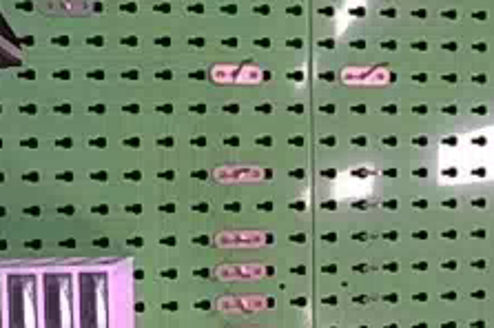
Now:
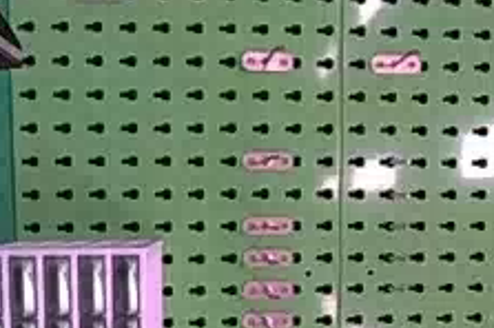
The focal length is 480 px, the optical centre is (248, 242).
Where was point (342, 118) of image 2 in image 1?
[312, 130]
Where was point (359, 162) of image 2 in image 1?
[331, 174]
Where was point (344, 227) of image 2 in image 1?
[317, 238]
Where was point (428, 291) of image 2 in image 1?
[402, 301]
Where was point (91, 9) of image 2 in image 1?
[57, 23]
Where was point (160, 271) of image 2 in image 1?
[131, 287]
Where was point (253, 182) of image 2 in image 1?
[225, 195]
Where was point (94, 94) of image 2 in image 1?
[61, 108]
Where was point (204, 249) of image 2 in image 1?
[176, 264]
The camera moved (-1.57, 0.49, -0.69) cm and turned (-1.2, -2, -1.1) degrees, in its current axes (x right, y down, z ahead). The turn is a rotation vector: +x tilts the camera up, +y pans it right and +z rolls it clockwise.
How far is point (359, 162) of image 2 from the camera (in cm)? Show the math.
In image 1: (331, 174)
Lens distortion: small
With the camera's turn undone = (331, 174) rotated by (1.2, 2, 1.1) degrees = (350, 165)
Parallax in x = 350 - 359 = -9 px, too small to triangulate
Depth by eye ≈ 77.7 cm
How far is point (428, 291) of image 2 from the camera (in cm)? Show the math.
In image 1: (402, 301)
Lens distortion: small
With the camera's turn undone = (402, 301) rotated by (1.2, 2, 1.1) degrees = (419, 295)
Parallax in x = 419 - 428 = -9 px, too small to triangulate
Depth by eye ≈ 76.7 cm
